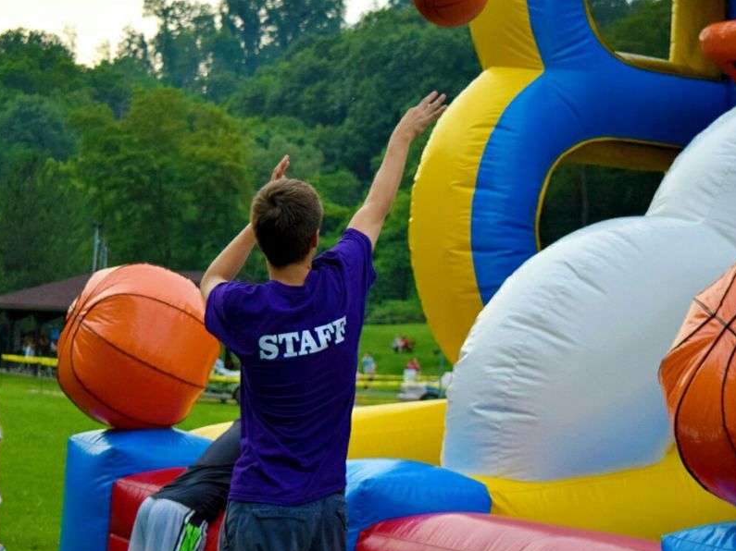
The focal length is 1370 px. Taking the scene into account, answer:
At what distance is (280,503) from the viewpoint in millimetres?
2684

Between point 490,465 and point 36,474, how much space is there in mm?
7392

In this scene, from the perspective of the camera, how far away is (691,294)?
393cm

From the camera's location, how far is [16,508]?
28.6 feet

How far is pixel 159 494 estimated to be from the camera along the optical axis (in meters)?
3.52

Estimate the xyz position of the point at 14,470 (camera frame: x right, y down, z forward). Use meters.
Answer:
(-2.80, 1.54, 10.81)

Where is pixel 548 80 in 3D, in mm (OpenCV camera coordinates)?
(712, -768, 5394)

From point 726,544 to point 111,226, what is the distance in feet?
130

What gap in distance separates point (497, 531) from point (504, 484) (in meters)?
0.73

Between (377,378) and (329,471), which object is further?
(377,378)

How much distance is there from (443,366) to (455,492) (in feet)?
115

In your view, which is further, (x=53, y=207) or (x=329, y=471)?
(x=53, y=207)

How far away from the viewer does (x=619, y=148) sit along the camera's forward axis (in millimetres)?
5650

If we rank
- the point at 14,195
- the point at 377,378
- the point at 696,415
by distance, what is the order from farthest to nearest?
the point at 14,195
the point at 377,378
the point at 696,415

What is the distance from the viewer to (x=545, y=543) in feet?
9.48

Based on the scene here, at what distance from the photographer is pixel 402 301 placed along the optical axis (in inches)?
1692

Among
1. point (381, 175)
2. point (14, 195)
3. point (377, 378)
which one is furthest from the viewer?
point (14, 195)

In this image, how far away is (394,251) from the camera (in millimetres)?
41380

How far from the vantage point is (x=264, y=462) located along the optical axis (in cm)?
271

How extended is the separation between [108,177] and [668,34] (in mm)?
36054

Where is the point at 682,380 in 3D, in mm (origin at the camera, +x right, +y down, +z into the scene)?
(586, 196, 2538)

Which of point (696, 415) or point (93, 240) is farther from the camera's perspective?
point (93, 240)

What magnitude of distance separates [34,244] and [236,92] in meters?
32.9
